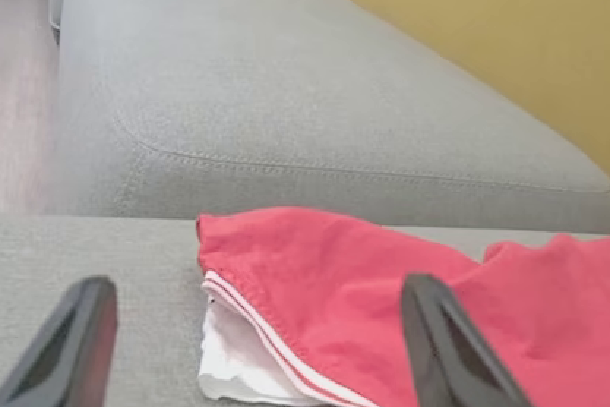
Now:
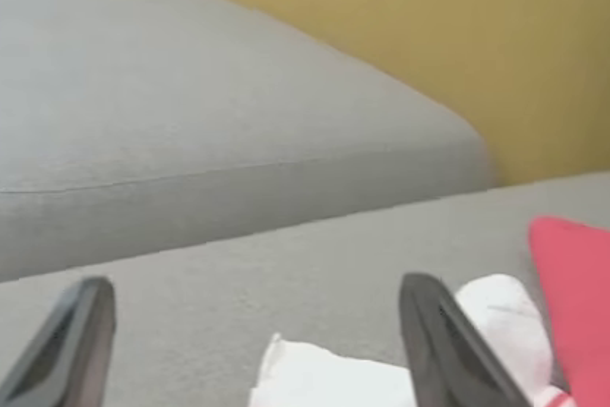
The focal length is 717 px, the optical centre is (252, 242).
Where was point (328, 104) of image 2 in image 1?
[472, 131]
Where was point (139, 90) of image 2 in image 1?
[300, 87]
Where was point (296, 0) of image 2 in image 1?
[456, 35]
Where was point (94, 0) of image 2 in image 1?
[267, 5]
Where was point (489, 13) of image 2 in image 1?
out of view
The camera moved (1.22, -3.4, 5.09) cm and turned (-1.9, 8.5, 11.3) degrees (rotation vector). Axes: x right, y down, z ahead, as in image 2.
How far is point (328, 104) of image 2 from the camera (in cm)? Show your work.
In image 1: (472, 131)
Lens distortion: small
With the camera's turn undone = (472, 131) rotated by (1.9, -8.5, -11.3) degrees = (334, 81)
Disparity in y = 81 - 104 = -23 px
Pixels from centre = 81 - 242 = -161 px
Depth = (focal length * move down - pixels from centre * move ahead) / disparity = (717 * (-3.4) - (-161) * 5.09) / (-23) = (-2437.8 - (-819.49)) / (-23) = -1618.31 / (-23) = 70.4 cm
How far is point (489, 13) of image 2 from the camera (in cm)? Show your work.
In image 1: out of view, so can't triangulate
Estimated depth: about 77.5 cm
